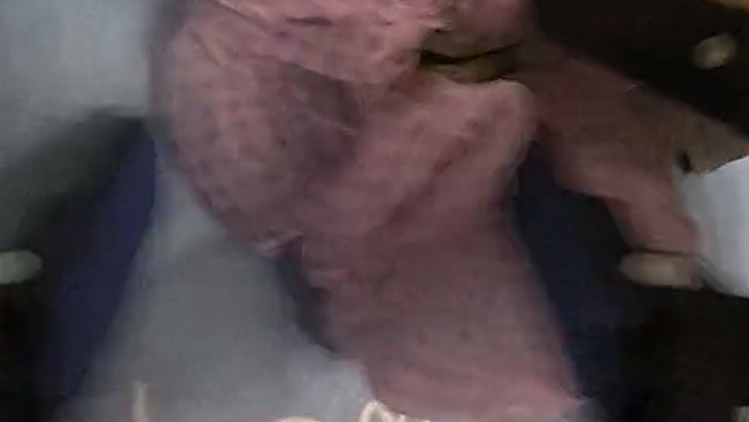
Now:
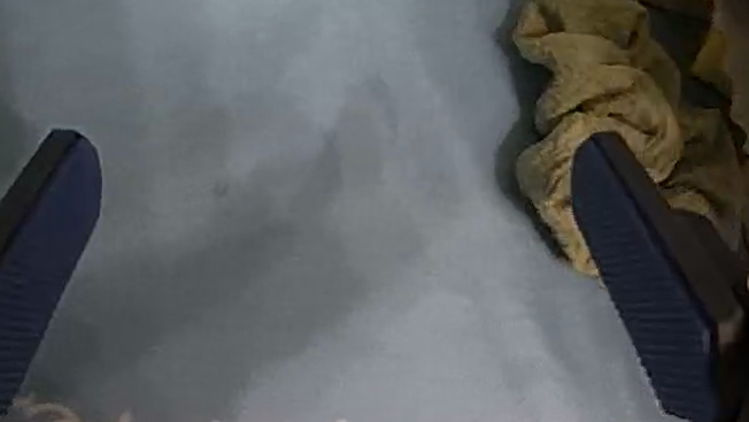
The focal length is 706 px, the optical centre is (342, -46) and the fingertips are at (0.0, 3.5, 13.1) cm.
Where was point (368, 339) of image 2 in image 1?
[170, 279]
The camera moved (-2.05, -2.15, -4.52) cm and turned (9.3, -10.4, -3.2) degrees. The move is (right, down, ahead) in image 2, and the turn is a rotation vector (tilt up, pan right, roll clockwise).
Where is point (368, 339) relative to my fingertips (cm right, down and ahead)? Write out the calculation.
Match in image 1: (170, 279)
Lens distortion: too large to triangulate
Depth by eye ≈ 15.2 cm
Right of the camera ≈ 0.6 cm
Down from the camera ≈ 9.3 cm
Offset = (right, down, depth) - fingertips = (0.6, 9.3, 15.2) - (0.0, 3.5, 13.1) = (0.6, 5.8, 2.1) cm
Would closing now pinch that exact spot? no
